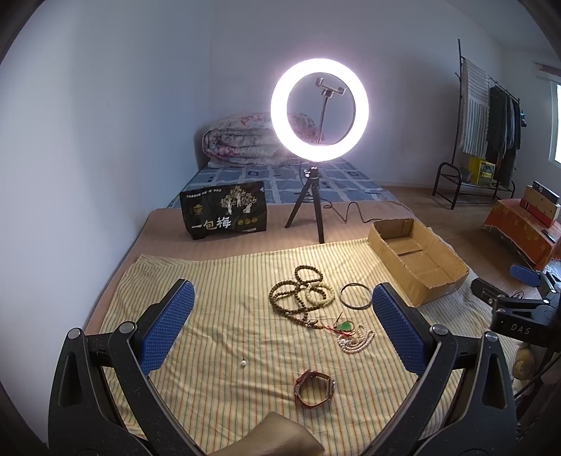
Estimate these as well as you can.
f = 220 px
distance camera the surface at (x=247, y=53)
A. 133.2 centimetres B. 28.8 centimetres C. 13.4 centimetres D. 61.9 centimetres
A.
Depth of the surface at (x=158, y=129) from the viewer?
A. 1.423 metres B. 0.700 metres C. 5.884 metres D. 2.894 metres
B.
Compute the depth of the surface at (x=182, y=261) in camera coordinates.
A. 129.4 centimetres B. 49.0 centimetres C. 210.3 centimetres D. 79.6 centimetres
B.
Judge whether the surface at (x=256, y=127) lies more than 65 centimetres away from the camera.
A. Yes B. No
A.
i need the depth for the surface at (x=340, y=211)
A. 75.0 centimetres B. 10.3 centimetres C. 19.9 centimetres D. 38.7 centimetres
A.
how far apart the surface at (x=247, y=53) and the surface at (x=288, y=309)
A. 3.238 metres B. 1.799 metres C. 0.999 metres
B.
